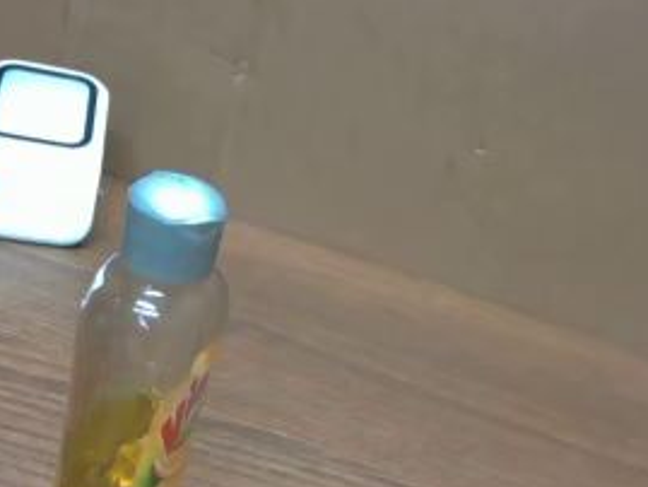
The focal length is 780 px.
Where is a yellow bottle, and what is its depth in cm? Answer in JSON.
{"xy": [155, 302], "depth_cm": 24.0}
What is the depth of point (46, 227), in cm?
51.9
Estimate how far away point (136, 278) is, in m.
0.241
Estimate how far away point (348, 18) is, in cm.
57.7
